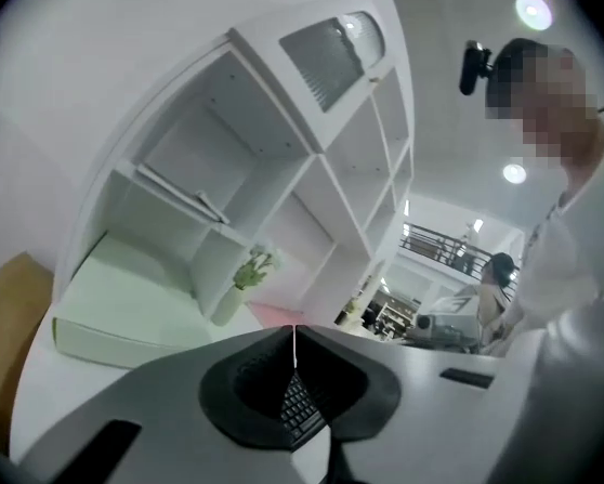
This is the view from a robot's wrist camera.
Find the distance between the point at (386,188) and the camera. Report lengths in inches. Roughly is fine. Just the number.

27

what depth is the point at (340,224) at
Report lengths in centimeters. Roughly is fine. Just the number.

68

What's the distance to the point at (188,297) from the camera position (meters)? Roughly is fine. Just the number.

0.32

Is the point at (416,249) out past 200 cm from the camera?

Yes

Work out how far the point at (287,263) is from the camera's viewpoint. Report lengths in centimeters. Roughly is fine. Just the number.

77

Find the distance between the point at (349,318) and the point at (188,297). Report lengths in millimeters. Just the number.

1374

